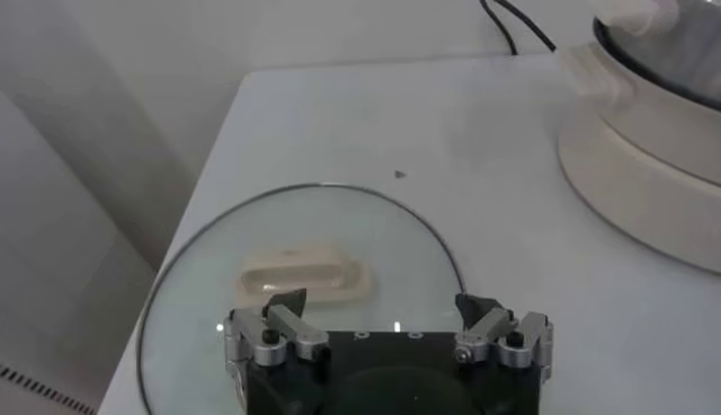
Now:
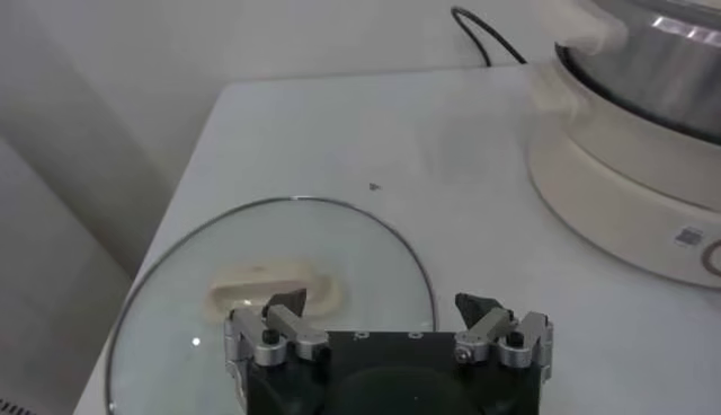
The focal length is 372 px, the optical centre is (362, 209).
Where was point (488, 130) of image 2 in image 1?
[515, 118]
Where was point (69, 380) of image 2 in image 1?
[95, 362]
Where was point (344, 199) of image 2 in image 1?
[369, 186]
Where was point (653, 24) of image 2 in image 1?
[707, 0]
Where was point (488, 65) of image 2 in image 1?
[514, 53]
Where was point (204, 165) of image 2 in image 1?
[228, 151]
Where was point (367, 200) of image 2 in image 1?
[394, 187]
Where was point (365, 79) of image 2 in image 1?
[388, 67]
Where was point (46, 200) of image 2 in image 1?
[73, 186]
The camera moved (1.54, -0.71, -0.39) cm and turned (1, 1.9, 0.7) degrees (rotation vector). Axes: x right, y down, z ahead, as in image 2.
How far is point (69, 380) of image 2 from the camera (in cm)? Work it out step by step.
Same point in image 1: (95, 362)
Lens distortion: small
Corrected for the turn = (95, 362) rotated by (-1, -1.9, -0.7) degrees = (76, 377)
Parallax in x = 76 - 69 = 7 px, too small to triangulate
Depth ≈ 63.4 cm
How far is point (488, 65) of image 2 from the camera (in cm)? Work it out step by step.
Same point in image 1: (514, 53)
Lens distortion: small
Corrected for the turn = (514, 53) rotated by (-1, -1.9, -0.7) degrees = (497, 61)
Parallax in x = 497 - 488 = 9 px, too small to triangulate
Depth ≈ 64.3 cm
